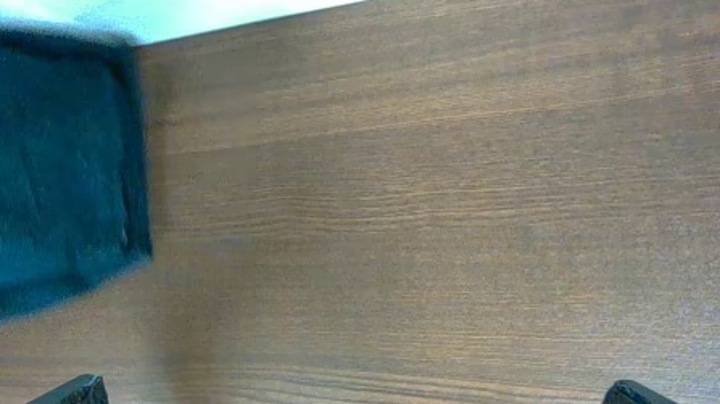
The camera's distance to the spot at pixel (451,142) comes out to 51 centimeters.
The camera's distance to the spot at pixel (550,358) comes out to 44 centimeters.
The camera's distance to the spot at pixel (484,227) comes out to 48 centimeters.
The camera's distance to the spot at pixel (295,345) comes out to 51 centimeters.
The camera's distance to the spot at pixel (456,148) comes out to 50 centimeters.
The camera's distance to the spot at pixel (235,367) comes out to 53 centimeters.
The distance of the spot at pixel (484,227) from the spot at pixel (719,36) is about 26 centimeters.
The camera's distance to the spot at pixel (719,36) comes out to 45 centimeters.
